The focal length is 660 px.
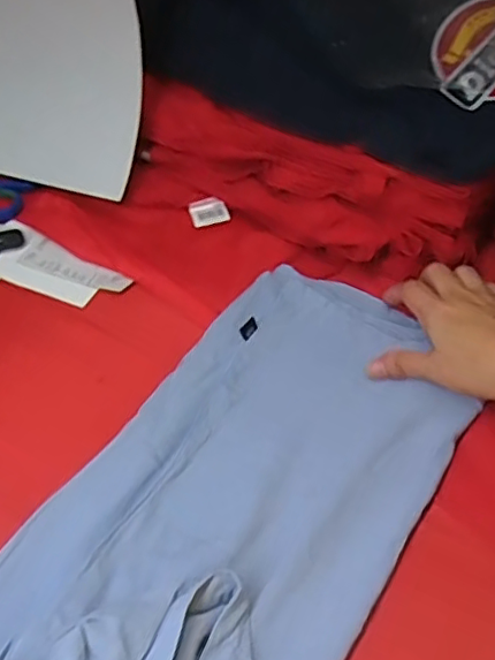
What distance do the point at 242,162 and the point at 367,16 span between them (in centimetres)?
19.4

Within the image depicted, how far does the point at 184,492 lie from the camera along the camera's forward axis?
0.427 m

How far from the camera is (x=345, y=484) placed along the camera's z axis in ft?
1.440

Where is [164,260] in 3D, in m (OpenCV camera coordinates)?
(-0.074, -0.061, 0.578)

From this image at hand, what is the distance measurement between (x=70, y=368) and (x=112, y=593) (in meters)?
0.192

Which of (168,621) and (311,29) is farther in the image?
(311,29)

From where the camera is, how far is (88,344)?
1.718ft

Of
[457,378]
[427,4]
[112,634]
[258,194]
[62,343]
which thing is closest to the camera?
[112,634]

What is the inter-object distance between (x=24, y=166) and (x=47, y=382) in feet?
0.921

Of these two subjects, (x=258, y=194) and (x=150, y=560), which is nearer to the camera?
(x=150, y=560)

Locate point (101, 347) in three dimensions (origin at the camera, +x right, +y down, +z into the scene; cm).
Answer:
(-11.6, 1.4, 52.0)

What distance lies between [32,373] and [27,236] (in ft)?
0.500

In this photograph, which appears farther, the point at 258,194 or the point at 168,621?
the point at 258,194

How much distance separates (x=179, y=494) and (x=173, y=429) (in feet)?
0.165

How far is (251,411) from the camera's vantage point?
1.538 ft

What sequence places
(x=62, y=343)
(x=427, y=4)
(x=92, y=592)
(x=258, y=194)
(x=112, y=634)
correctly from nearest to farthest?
(x=112, y=634), (x=92, y=592), (x=62, y=343), (x=258, y=194), (x=427, y=4)

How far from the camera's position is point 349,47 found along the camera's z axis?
23.46 inches

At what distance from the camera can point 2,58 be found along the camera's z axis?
62.2 cm

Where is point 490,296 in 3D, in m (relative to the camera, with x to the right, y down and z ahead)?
(0.172, -0.023, 0.469)

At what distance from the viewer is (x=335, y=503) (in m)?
0.430

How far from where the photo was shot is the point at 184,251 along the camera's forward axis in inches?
23.25

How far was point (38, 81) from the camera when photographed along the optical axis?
625mm

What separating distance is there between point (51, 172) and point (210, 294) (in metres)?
0.246
